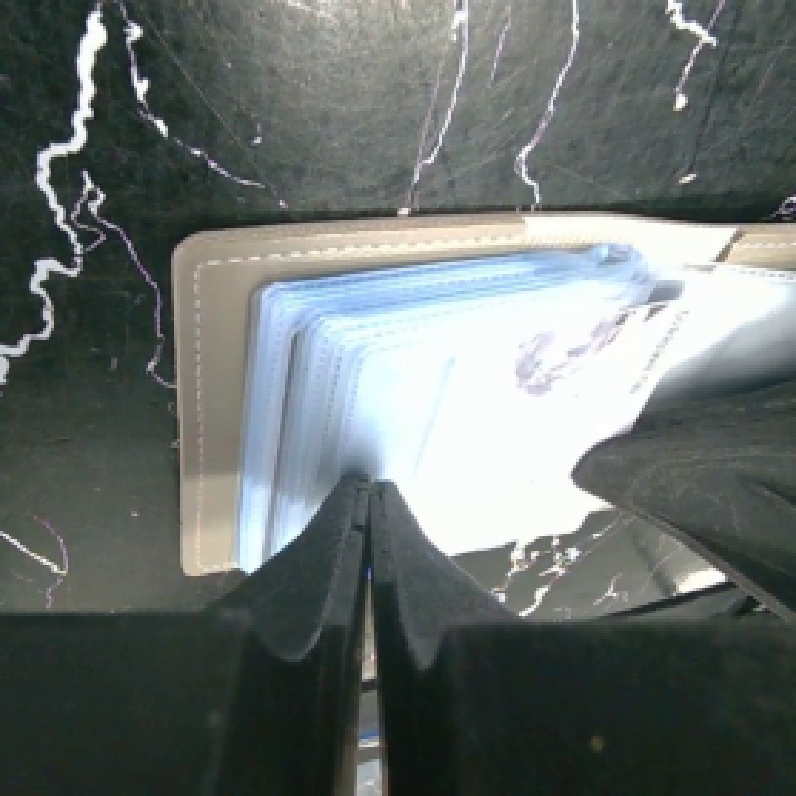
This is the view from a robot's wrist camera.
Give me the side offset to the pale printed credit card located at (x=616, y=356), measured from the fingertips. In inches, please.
2.0 inches right.
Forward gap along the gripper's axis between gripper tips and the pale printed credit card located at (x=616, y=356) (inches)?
0.7 inches.
